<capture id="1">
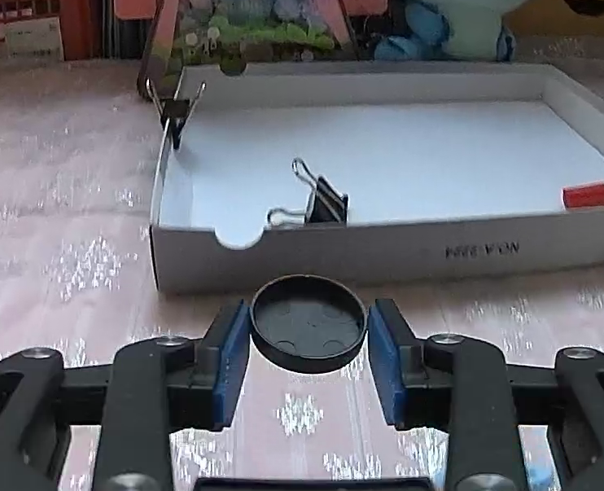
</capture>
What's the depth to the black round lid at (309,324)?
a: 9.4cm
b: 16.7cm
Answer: b
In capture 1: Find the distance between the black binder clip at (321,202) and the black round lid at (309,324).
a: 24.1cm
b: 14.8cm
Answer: b
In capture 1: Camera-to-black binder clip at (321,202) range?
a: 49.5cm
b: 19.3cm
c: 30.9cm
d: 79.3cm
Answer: c
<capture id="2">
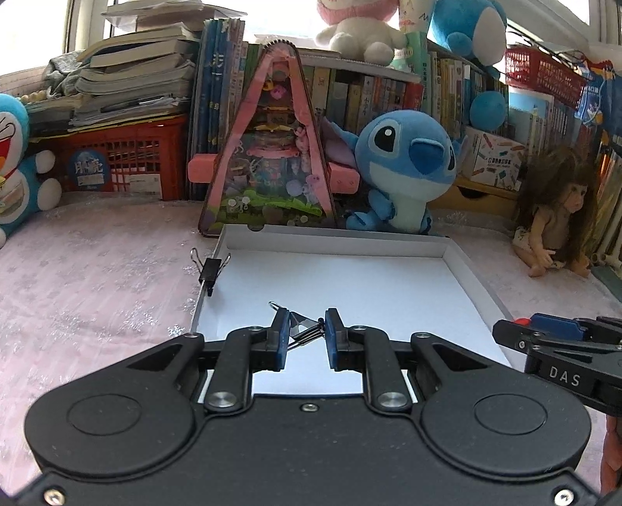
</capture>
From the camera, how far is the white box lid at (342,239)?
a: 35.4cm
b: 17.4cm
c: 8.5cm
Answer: a
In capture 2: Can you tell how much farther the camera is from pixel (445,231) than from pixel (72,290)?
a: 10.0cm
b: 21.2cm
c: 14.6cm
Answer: b
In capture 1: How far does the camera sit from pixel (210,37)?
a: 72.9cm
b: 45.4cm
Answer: b
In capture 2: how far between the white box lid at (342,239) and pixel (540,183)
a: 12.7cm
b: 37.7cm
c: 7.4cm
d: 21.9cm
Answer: b
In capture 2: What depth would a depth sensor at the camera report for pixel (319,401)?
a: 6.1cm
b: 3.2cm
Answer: a
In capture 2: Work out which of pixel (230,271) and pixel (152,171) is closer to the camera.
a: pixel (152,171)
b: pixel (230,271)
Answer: b
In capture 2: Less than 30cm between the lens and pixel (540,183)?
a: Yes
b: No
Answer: b
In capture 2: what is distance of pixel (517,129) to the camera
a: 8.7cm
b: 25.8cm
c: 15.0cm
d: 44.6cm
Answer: d
